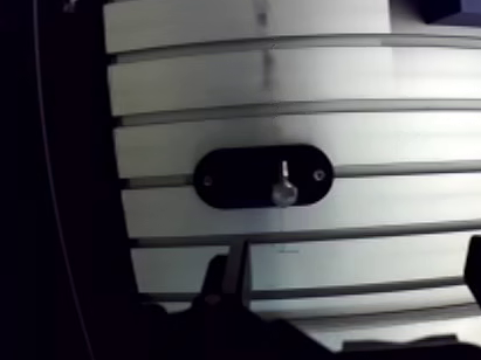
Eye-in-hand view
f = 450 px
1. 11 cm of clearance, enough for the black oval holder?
yes
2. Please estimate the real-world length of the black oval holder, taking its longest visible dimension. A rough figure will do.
11 cm
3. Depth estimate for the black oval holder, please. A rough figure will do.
33 cm
